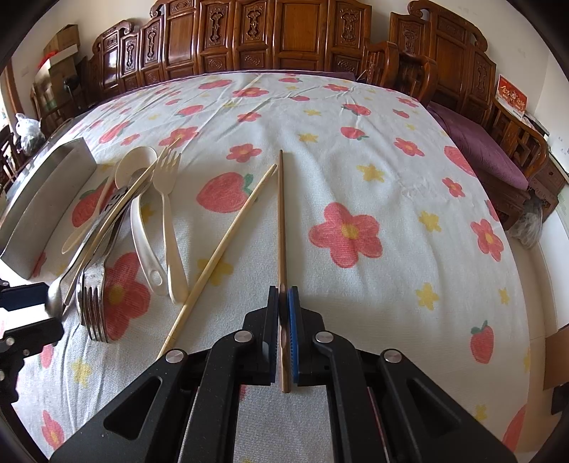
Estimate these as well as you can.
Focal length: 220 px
What's the range from the camera to point (349, 191)? Measure in centimetres. Tell me briefly. Around 18.2 centimeters.
what depth is point (139, 289) at
Measure in centimetres. Tell me briefly. About 12.9 centimeters.
What depth would a depth sensor at the camera report for point (217, 159)? Measure in centimetres. Answer in a sentence. I'd estimate 20.9 centimeters.
Point (151, 82) is how far from the camera? Measure in centimetres. Tell me briefly. 95.5 centimeters or so.
